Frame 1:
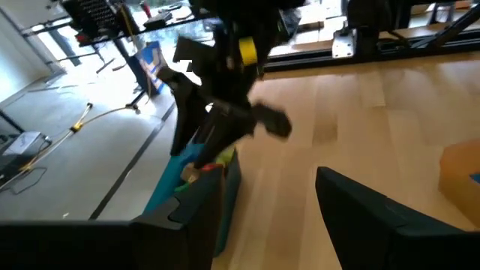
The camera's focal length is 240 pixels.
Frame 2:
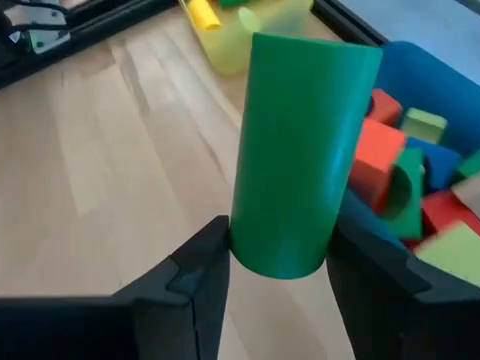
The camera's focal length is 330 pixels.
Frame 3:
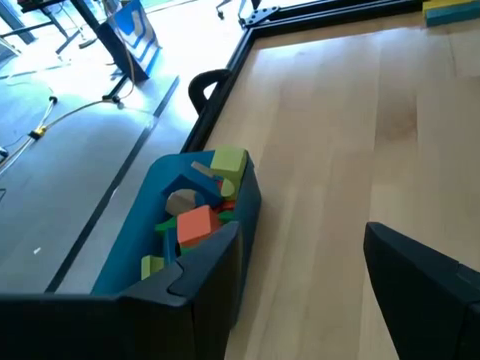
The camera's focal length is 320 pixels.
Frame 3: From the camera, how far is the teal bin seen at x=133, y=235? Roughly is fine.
Looks like 35 cm.

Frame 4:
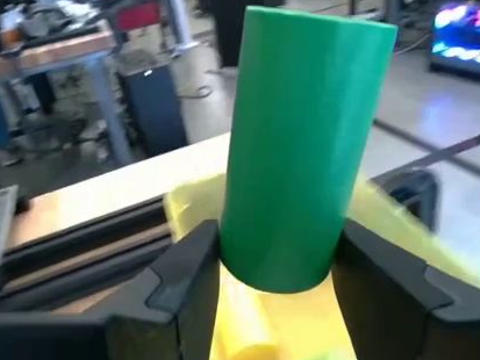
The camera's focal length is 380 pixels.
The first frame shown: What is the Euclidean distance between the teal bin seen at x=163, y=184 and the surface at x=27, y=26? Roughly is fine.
~479 cm

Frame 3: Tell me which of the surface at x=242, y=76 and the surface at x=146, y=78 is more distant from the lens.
It would be the surface at x=146, y=78.

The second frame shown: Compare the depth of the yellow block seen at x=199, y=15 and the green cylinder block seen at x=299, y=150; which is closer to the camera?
Closer: the green cylinder block

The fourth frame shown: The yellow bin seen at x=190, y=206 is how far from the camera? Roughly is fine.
The depth is 28 cm.

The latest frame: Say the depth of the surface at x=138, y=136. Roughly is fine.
The camera is 209 cm from the surface at x=138, y=136.

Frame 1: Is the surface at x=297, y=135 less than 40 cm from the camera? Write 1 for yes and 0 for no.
0

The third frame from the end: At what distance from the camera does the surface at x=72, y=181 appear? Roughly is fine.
Estimated at 34 cm.

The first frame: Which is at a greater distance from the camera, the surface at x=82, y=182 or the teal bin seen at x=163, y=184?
the surface at x=82, y=182

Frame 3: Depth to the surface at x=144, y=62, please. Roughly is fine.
285 cm or so.

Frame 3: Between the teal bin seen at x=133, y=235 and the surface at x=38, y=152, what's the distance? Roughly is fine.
About 275 cm.

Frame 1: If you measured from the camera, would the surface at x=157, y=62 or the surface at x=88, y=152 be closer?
The closer one is the surface at x=88, y=152.

